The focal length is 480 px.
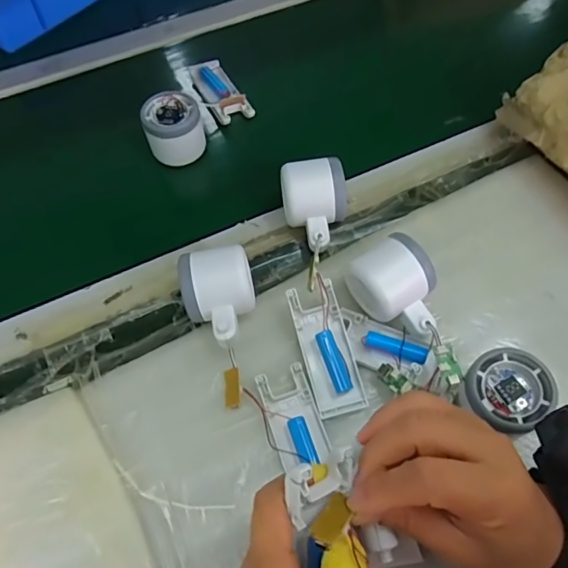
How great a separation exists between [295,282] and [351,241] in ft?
0.233

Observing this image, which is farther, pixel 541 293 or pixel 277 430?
pixel 541 293

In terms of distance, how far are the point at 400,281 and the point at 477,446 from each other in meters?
0.164

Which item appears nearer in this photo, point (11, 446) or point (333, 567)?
point (333, 567)

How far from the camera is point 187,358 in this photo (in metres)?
0.401

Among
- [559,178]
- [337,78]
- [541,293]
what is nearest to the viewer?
[541,293]

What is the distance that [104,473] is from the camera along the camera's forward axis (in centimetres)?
35.4

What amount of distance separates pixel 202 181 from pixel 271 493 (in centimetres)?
37.8

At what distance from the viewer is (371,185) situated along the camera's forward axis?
46.9 cm

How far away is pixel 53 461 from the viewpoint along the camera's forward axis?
14.04 inches

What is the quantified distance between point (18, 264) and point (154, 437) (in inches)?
11.77

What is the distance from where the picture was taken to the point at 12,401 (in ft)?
1.272

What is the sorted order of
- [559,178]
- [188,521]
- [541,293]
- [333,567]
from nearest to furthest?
1. [333,567]
2. [188,521]
3. [541,293]
4. [559,178]

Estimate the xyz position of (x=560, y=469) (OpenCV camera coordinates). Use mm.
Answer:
(153, 103, 268)

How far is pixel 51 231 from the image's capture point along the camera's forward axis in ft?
1.805

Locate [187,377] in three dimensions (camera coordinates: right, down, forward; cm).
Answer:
(-7.8, 7.6, 39.3)

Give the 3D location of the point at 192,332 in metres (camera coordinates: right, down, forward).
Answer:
(-0.078, 0.041, 0.413)

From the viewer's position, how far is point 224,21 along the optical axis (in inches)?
25.90

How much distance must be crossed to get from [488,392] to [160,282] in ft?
0.937

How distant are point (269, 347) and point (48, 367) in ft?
0.606

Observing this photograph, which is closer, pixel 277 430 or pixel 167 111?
pixel 277 430

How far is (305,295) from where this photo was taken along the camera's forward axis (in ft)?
1.379

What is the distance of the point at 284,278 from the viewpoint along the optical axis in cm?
43.8
